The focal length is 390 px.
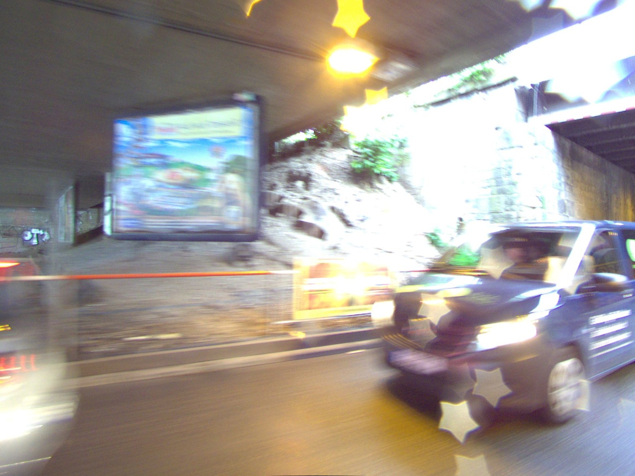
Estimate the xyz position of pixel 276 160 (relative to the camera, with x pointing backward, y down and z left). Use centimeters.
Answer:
(-1667, -316, 176)

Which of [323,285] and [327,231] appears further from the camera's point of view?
[327,231]

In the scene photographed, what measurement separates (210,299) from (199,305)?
0.23 m

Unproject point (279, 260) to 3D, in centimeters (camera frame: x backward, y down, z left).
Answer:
(-826, 45, 81)

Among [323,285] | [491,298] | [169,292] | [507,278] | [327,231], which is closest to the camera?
[491,298]

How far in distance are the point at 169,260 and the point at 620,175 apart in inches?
662

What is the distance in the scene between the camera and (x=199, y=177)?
27.7ft

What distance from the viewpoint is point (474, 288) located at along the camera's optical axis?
11.9ft

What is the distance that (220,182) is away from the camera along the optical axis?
26.9 feet

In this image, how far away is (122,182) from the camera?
29.9 feet

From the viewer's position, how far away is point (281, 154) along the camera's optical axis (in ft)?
55.3

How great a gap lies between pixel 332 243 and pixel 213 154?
127 inches

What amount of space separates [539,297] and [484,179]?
26.7 ft

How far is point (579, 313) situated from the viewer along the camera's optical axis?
3.66 metres

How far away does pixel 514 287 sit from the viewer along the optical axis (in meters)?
3.58

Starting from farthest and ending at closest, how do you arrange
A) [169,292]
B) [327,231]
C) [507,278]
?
[327,231] > [169,292] > [507,278]

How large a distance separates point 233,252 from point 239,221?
25.4 inches

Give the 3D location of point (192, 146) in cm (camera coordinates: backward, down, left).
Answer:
(-854, -192, 273)

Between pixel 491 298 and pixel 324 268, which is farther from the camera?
pixel 324 268

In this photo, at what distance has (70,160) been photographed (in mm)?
15955

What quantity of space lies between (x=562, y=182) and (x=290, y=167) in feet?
26.9

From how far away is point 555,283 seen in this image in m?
3.59

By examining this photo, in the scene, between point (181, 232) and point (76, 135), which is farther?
point (76, 135)
